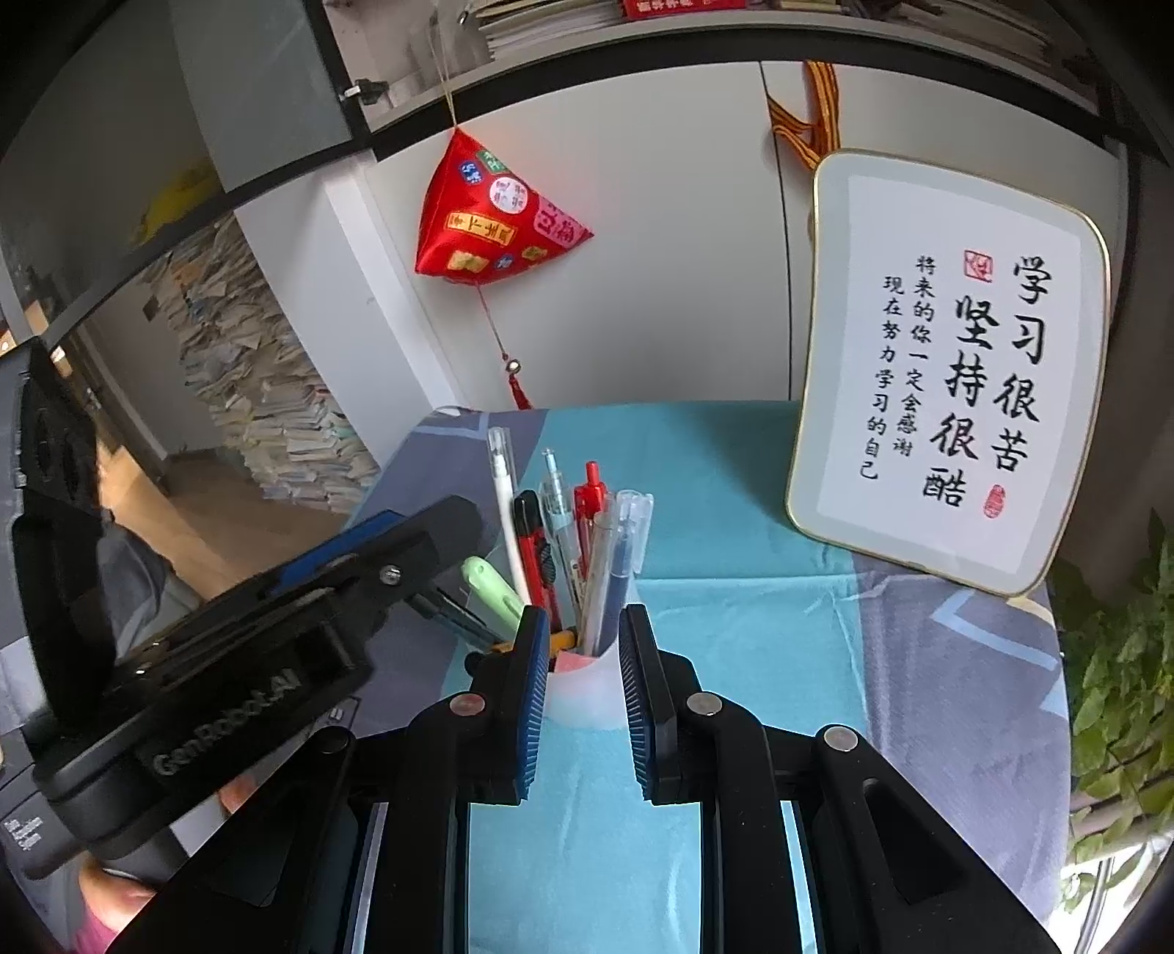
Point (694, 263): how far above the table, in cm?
6.0
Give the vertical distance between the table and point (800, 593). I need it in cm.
0.0
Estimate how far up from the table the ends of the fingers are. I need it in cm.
12.4
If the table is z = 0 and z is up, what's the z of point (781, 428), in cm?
0.0
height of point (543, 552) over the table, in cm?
9.3
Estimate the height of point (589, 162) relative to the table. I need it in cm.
20.2
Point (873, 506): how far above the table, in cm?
3.1
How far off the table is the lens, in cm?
24.0
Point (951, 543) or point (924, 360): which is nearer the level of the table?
point (951, 543)
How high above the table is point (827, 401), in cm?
8.2
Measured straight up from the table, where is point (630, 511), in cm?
12.7
